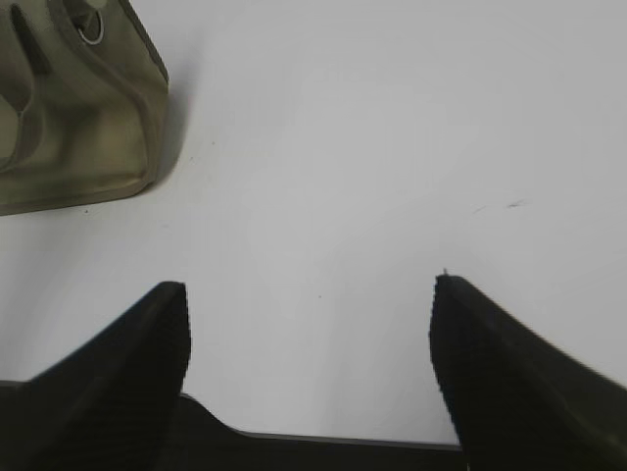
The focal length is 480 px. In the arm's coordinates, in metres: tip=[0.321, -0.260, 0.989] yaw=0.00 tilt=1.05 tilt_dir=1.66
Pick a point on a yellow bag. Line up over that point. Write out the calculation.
Yellow bag: pixel (74, 107)
Going straight down, the gripper lands at: (361, 464)
Gap right in the picture ≈ -0.207 m
Gap up in the picture ≈ 0.255 m
Picture right, in the arm's axes = (cos(yaw), sin(yaw)) = (cos(0.00), sin(0.00)) = (1.000, 0.000)
Picture up, in the arm's axes = (-sin(yaw), cos(yaw)) = (0.000, 1.000)
Move = gap right × picture right + gap up × picture up = -0.207 × (1.000, 0.000) + 0.255 × (0.000, 1.000) = (-0.207, 0.255) m
New position = tip + move = (0.321, -0.260) + (-0.207, 0.255) = (0.114, -0.005) m
Distance to move = √((-0.207)² + 0.255²) = 0.328 m
Already lined up (within 0.02 m)? 0.328 ≥ 0.02, so no
